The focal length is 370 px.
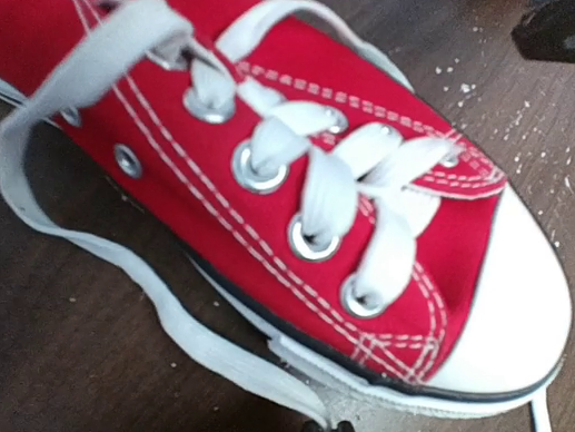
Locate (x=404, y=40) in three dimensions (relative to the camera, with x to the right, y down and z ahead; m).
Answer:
(0.052, -0.081, 0.153)

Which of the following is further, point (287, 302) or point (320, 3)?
point (320, 3)

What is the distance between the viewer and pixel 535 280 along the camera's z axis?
0.083 metres

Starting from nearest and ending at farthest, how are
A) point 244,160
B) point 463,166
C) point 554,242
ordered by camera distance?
point 244,160 → point 463,166 → point 554,242

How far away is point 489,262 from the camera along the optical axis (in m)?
0.080

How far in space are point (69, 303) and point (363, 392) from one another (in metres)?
0.087

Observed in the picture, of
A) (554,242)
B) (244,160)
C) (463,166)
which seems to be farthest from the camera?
(554,242)

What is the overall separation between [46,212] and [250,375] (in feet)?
0.267

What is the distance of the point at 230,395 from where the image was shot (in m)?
0.101

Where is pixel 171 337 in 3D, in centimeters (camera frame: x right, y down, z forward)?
(-3.4, 3.5, 10.1)

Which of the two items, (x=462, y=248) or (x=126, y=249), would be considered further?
(x=126, y=249)

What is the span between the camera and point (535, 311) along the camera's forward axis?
8.0 cm

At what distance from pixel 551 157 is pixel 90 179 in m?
0.205

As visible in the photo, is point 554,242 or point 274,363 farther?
point 554,242

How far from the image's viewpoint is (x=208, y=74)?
6.8cm

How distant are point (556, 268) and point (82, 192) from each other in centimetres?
14.6

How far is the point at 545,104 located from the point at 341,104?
0.154 meters

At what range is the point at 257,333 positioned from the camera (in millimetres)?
108

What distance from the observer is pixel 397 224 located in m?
0.072

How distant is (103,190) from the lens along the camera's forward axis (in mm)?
109

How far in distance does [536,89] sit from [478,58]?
0.044 m

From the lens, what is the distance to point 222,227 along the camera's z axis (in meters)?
0.068

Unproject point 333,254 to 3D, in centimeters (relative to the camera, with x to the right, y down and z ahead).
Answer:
(0.8, 0.7, 6.9)
